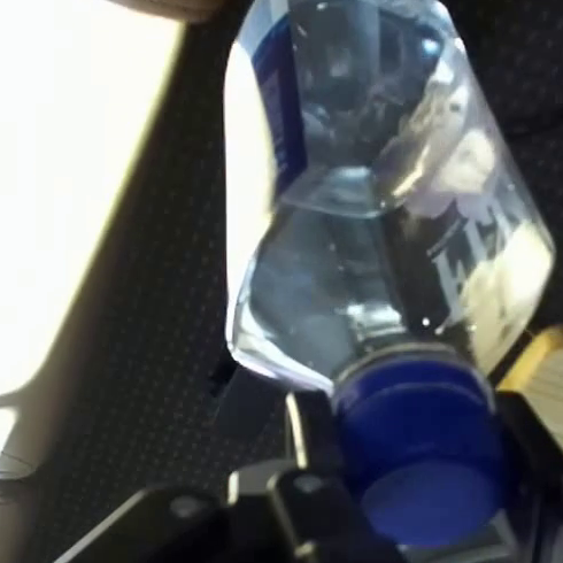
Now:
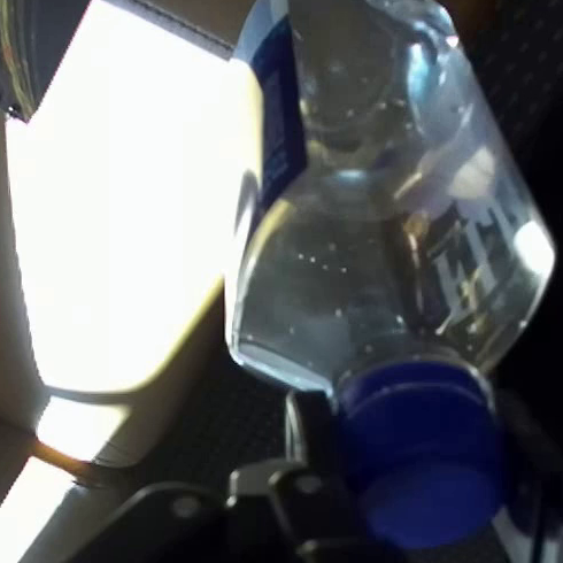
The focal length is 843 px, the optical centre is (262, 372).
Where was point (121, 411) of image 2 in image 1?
[11, 415]
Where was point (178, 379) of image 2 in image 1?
[61, 371]
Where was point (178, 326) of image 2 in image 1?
[51, 312]
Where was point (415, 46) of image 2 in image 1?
moved
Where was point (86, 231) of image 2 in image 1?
out of view
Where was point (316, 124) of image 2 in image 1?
moved
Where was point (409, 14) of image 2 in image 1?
moved
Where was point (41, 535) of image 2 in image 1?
out of view
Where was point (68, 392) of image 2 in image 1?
out of view
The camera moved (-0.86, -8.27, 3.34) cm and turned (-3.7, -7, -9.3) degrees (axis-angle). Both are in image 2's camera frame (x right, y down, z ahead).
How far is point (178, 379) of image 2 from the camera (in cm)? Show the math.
Match in image 1: (61, 371)
Lens distortion: small
Corrected for the turn = (61, 371) rotated by (3.7, 7, 9.3) degrees = (174, 294)
Shift in y = 294 - 379 = -85 px
Pixels from centre = 294 - 372 = -78 px
Depth = (focal length * move down - pixels from centre * move ahead) / shift = (843 * (-8.27) - (-78) * 3.34) / (-85) = (-6971.61 - (-260.52)) / (-85) = -6711.09 / (-85) = 79.0 cm
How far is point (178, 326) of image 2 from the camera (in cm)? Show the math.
Match in image 1: (51, 312)
Lens distortion: small
Corrected for the turn = (51, 312) rotated by (3.7, 7, 9.3) degrees = (173, 234)
Shift in y = 234 - 326 = -92 px
Pixels from centre = 234 - 372 = -138 px
Depth = (focal length * move down - pixels from centre * move ahead) / shift = (843 * (-8.27) - (-138) * 3.34) / (-92) = (-6971.61 - (-460.92)) / (-92) = -6510.69 / (-92) = 70.8 cm
